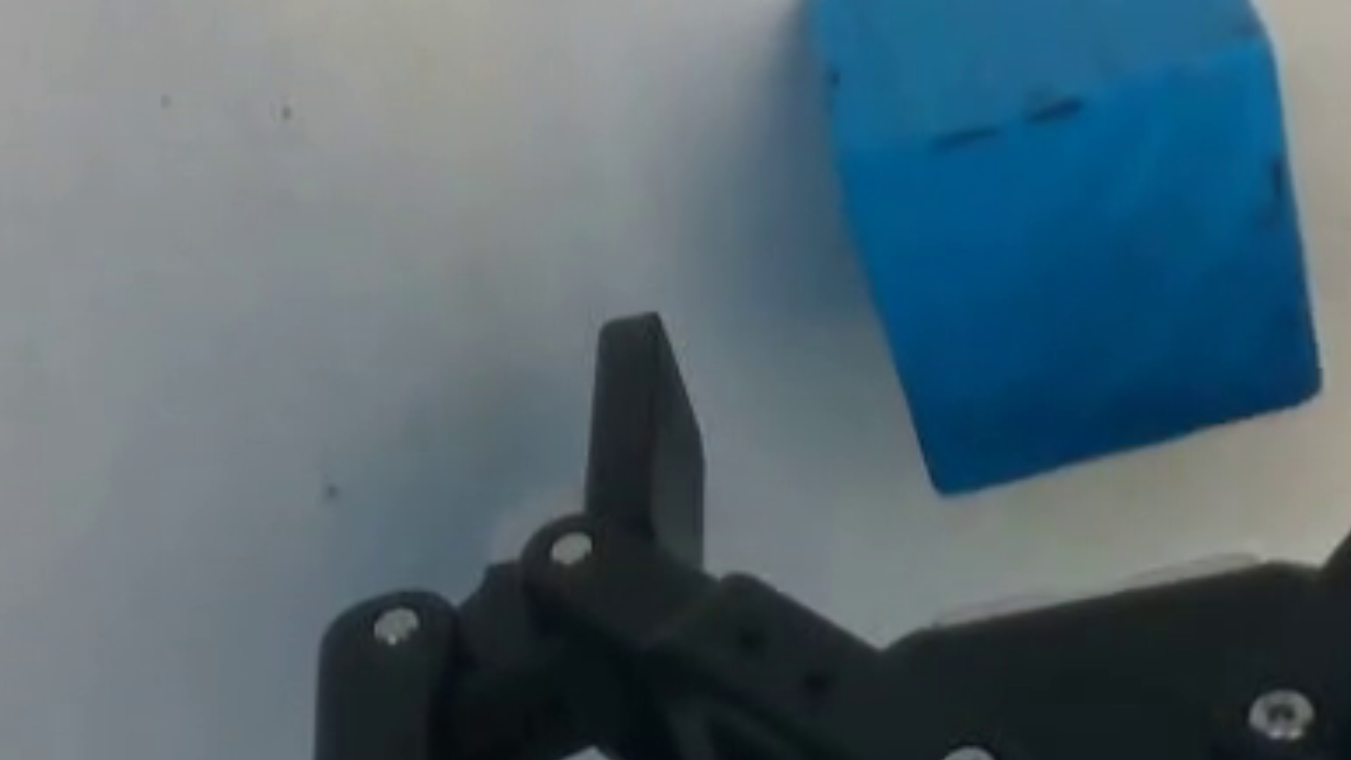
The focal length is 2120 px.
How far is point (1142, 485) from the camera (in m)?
0.325
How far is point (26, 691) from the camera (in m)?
0.339
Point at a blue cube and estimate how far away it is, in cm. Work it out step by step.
Position in the image: (1065, 183)
Edge pixels: (856, 241), (1285, 126)
Size in pixels = √((1285 - 856)² + (241 - 126)²) = 444 px
True size ≈ 4.9 cm
Distance = focal length × true size / size in pixels = 2120 × 4.9 / 444 = 23.4 cm
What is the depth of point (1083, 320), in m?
0.249
